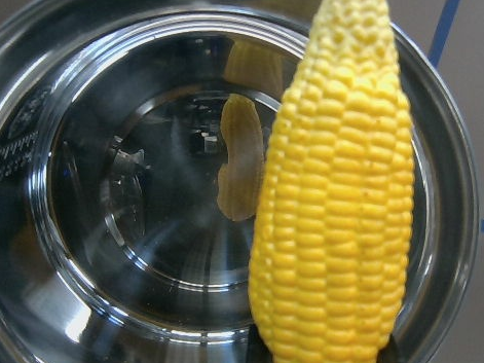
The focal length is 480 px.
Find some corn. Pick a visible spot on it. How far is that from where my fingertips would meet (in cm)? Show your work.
Where the fingertips would meet: pixel (316, 352), depth: about 16.0 cm
Corn: pixel (333, 223), depth: about 12.0 cm
Ahead = object depth - fingertip depth = 12.0 - 16.0 = -4.0 cm
Right of the fingertips: about 0.1 cm
Down from the fingertips: about -4.7 cm
Straight-line distance = sqrt(ahead^2 + right^2 + down^2) = sqrt((-4.0)^2 + 0.1^2 + (-4.7)^2) = 6.2 cm
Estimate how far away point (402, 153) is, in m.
0.123
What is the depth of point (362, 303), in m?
0.124
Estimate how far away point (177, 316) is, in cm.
30.3
